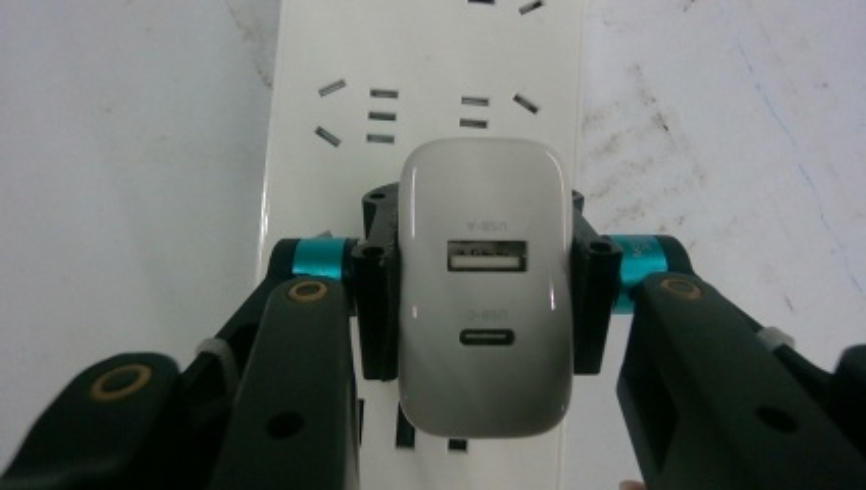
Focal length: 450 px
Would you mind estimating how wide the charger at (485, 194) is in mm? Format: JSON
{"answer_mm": 33}

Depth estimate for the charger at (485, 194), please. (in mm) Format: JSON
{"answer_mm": 90}

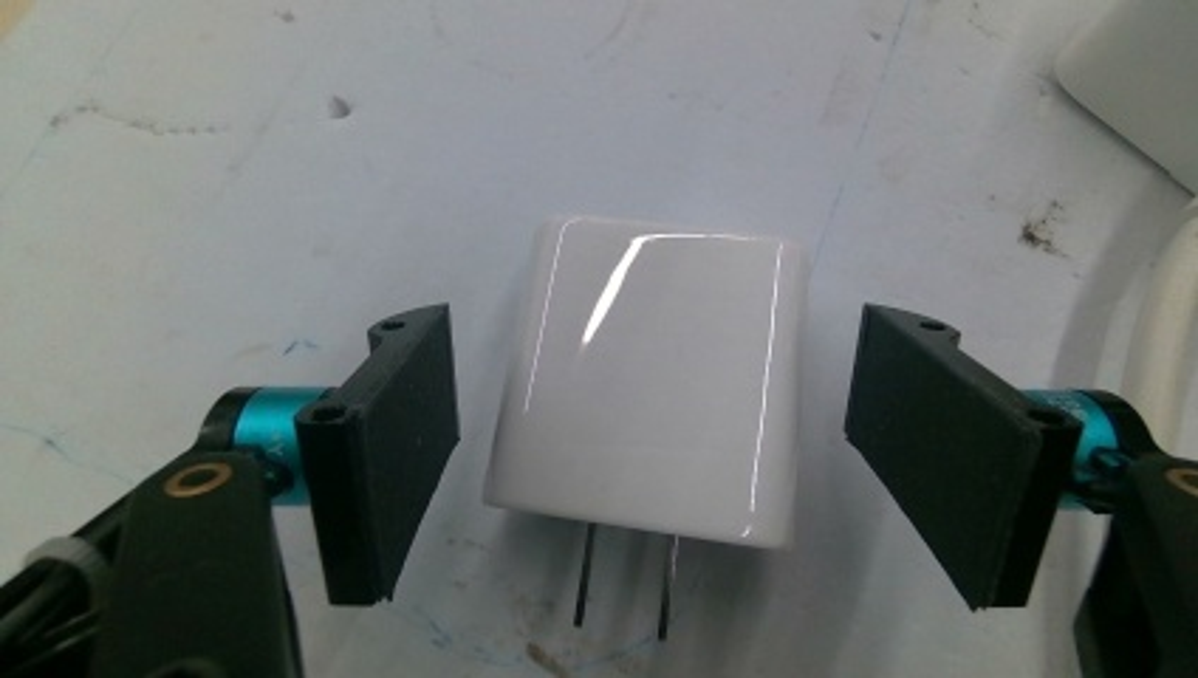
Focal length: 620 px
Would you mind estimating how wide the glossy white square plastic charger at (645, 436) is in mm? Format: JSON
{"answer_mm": 43}

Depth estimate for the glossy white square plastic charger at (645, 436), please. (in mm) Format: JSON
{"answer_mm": 89}

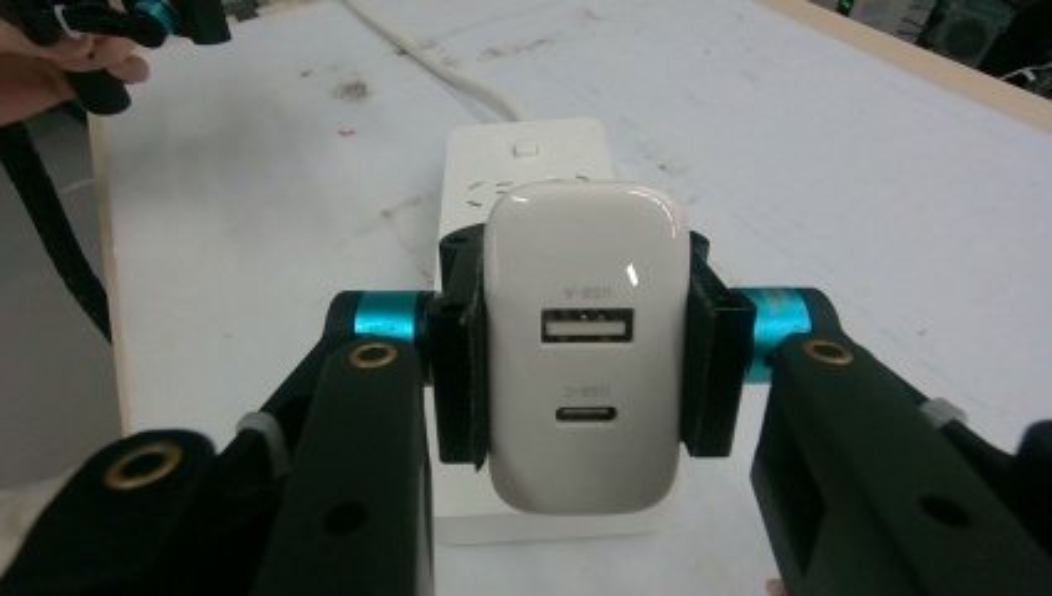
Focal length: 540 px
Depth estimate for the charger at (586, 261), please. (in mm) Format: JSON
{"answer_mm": 92}

